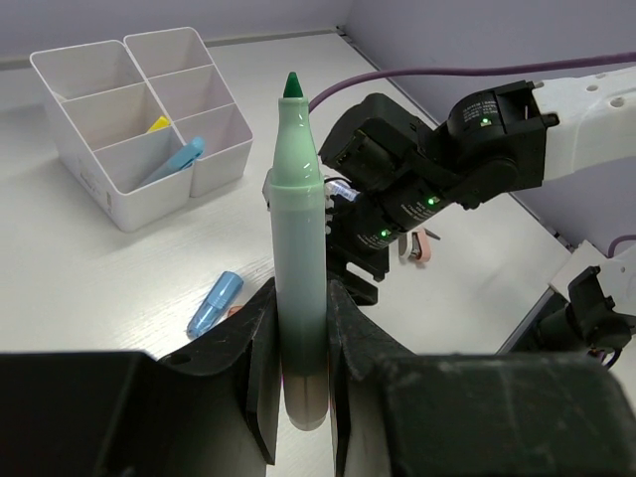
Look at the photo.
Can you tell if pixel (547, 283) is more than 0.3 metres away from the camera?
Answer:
yes
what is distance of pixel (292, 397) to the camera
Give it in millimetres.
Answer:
120 millimetres
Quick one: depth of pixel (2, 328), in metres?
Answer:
0.353 metres
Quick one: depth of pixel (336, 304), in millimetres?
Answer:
114 millimetres
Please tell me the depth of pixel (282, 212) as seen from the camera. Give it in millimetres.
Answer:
98 millimetres
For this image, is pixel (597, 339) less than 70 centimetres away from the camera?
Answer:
yes
